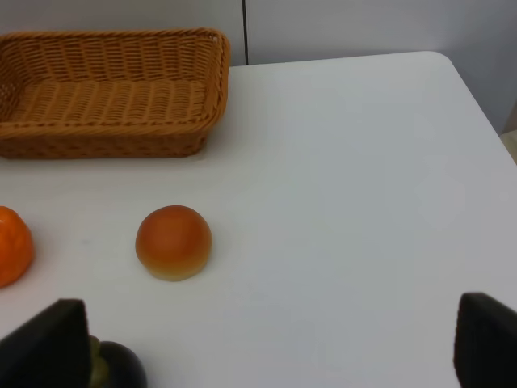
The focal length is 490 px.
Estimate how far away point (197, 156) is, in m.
0.552
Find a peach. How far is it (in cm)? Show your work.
Pixel: (172, 242)
Opposite edges: (136, 243), (211, 243)
Size in the image = 211 − 136 = 75 px
True size ≈ 6.4 cm
Depth = focal length × true size ÷ size in the image = 490 × 6.4 ÷ 75 = 41.8 cm
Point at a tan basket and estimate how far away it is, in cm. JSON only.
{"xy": [113, 145], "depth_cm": 52.5}
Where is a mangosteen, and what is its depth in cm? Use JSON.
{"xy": [116, 368], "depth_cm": 33.9}
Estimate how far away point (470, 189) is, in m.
0.519
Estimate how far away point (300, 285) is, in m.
0.438
